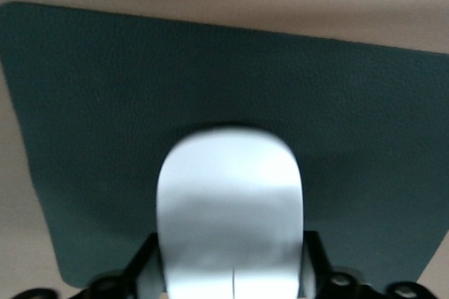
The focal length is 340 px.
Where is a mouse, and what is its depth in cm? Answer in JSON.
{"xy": [231, 223], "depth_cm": 14.3}
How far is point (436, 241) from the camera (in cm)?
19.5
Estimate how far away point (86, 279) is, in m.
0.20
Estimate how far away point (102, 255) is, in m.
0.19
